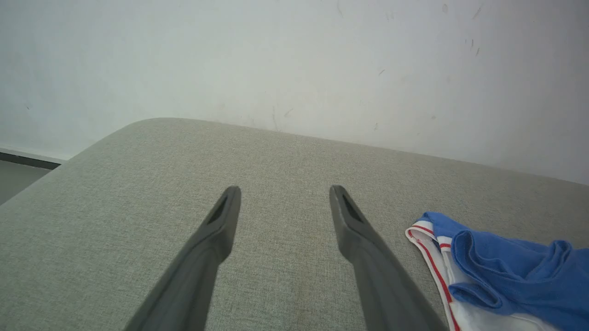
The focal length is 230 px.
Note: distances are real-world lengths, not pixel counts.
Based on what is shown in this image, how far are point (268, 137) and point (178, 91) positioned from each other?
0.342 metres

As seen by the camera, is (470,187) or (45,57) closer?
(470,187)

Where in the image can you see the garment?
(506, 266)

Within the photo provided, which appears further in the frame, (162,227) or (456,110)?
(456,110)

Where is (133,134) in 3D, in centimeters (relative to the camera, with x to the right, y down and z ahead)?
(-29.9, -4.7, 42.3)

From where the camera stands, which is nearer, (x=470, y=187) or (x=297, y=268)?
(x=297, y=268)

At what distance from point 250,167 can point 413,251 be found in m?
0.232

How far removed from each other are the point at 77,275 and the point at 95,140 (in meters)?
0.767

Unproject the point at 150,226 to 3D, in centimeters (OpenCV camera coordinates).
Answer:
(-15.1, 7.2, 24.0)

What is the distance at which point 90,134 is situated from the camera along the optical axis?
755mm

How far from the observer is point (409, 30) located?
0.451 metres

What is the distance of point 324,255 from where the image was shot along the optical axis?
224mm

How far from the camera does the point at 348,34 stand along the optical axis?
47.4 cm

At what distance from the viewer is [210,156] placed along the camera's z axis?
35.9 cm

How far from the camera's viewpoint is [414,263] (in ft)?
0.732

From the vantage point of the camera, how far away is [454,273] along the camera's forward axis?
0.204m

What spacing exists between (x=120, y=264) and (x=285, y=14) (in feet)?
1.656

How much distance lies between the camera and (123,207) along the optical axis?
0.261m
